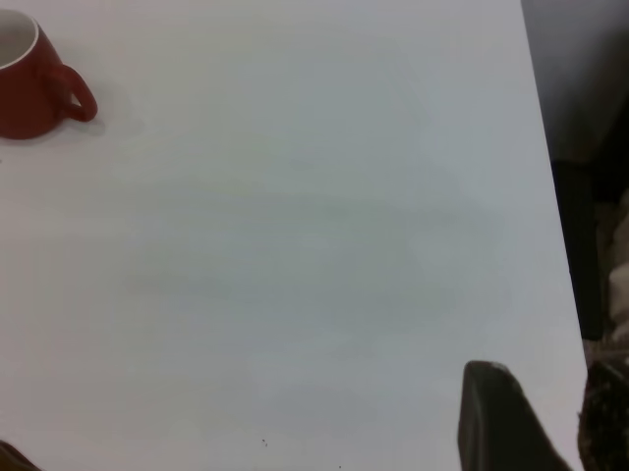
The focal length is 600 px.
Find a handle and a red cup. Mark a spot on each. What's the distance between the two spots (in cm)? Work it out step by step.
Handle: pixel (62, 74), depth: about 49.5 cm
Red cup: pixel (37, 85), depth: about 49.7 cm
Offset across the image: about 2.3 cm
Depth offset = 49.7 - 49.5 = 0.2 cm
Distance = sqrt(offset across the image^2 + depth offset^2) = sqrt(2.3^2 + 0.2^2) = 2.3 cm
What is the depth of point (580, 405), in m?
0.451
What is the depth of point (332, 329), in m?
0.472
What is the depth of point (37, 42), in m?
0.484
